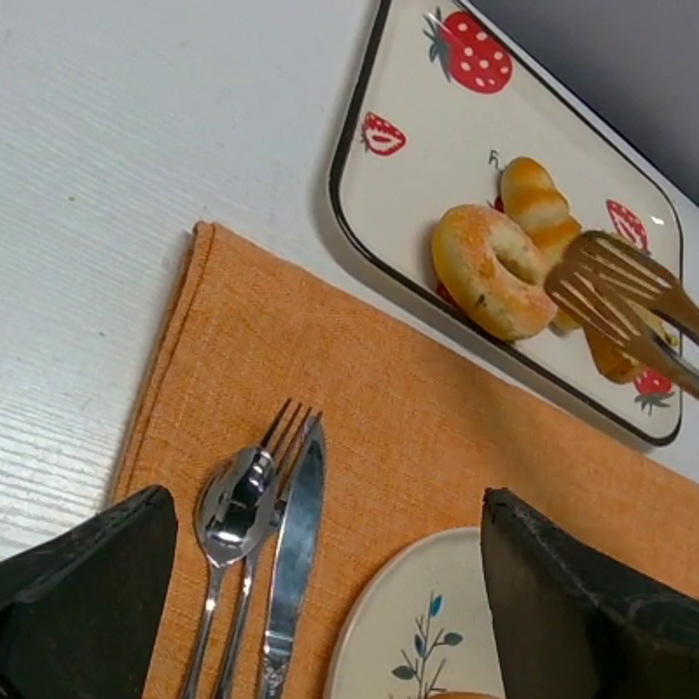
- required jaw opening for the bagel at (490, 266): 10 cm
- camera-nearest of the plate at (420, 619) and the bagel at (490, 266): the plate
